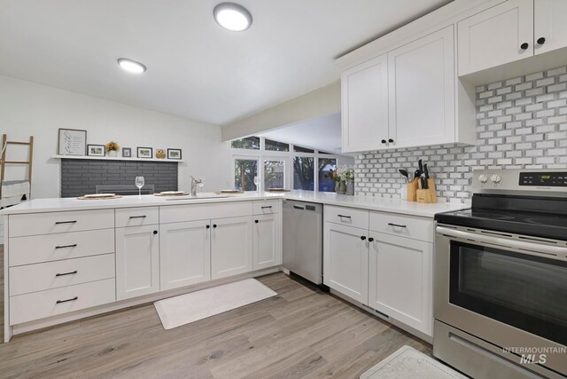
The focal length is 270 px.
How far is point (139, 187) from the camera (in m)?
2.562
